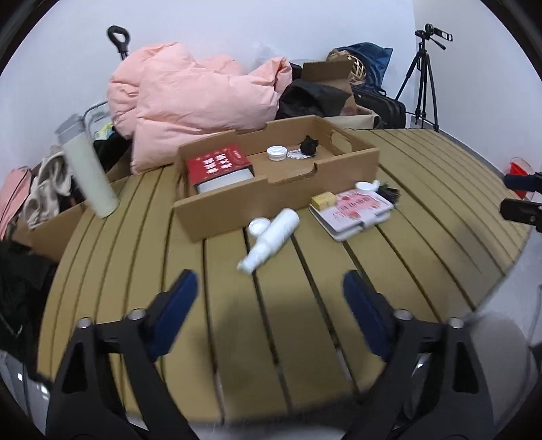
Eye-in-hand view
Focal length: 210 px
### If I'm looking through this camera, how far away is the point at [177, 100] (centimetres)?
About 38.7 cm from the camera.

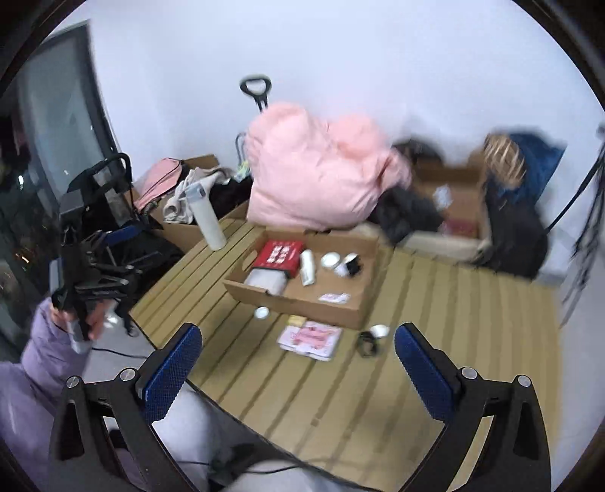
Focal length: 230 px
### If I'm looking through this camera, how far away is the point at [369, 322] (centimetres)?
About 44.1 cm from the camera.

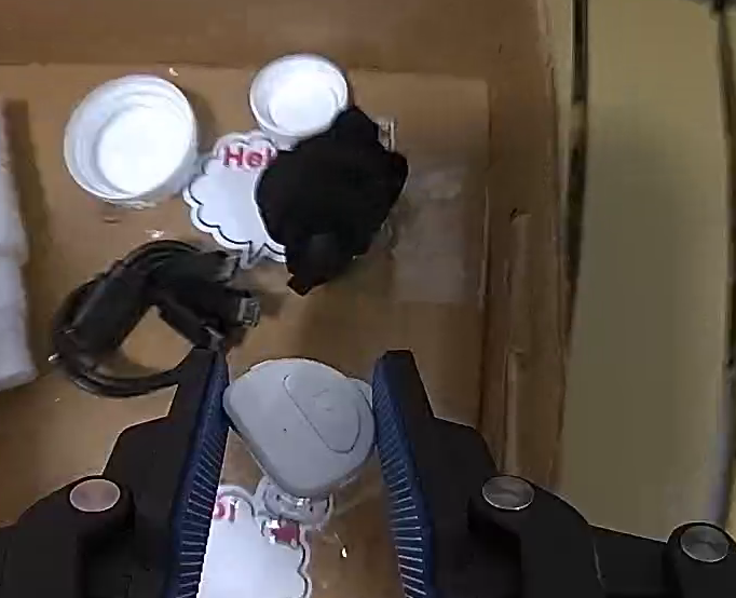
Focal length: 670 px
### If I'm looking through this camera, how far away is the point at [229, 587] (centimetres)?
About 16.6 cm from the camera.

